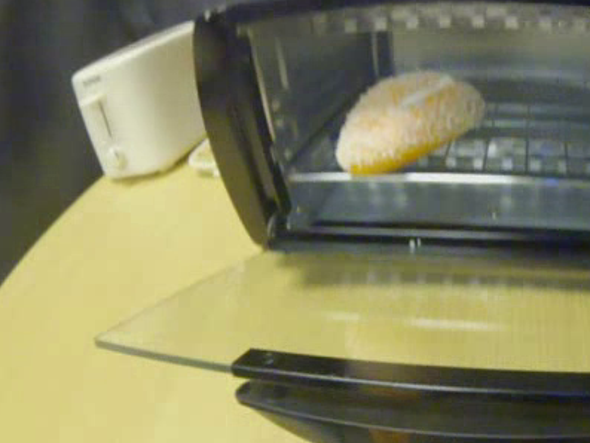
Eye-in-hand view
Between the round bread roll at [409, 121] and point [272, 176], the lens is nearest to the round bread roll at [409, 121].
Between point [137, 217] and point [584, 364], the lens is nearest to point [584, 364].
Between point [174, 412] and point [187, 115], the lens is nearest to point [174, 412].
